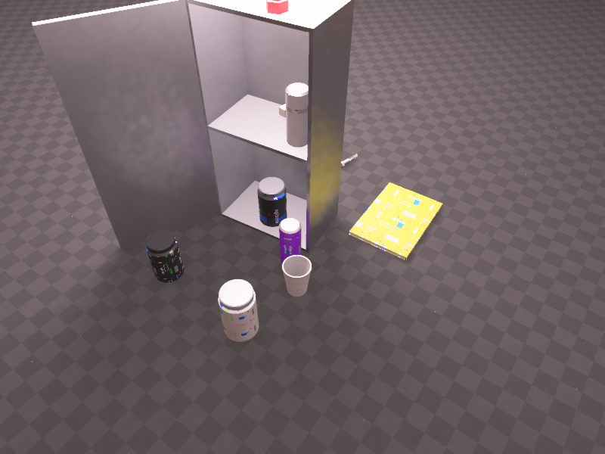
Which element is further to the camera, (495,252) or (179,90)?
(495,252)

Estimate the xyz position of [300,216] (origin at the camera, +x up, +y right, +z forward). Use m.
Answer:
(0.031, -0.005, 1.333)

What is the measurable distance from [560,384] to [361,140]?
934 mm

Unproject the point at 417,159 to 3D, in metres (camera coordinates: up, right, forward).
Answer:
(0.218, 0.371, 1.532)

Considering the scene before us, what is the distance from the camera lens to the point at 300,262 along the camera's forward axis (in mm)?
1137

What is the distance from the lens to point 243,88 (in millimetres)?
1207

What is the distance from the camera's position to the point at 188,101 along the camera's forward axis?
107.0 cm

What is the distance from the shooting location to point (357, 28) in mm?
2237

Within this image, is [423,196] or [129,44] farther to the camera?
[423,196]

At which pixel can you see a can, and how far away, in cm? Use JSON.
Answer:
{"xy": [290, 238], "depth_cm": 112.8}

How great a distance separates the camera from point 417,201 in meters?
1.372

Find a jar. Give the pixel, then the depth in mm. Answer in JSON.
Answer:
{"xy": [164, 256], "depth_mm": 1103}

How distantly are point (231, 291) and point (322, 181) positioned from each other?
1.146 feet

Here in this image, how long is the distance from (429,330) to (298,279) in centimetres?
31.9

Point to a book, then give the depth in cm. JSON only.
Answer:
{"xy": [396, 220], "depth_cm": 131.7}

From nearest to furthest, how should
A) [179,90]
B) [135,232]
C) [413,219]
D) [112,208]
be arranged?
[179,90] < [112,208] < [135,232] < [413,219]

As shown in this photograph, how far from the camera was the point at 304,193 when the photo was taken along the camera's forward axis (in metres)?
1.365

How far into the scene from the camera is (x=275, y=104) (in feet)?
3.942

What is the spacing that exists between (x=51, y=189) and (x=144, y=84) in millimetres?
623

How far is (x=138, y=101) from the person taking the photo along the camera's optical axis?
1015 mm
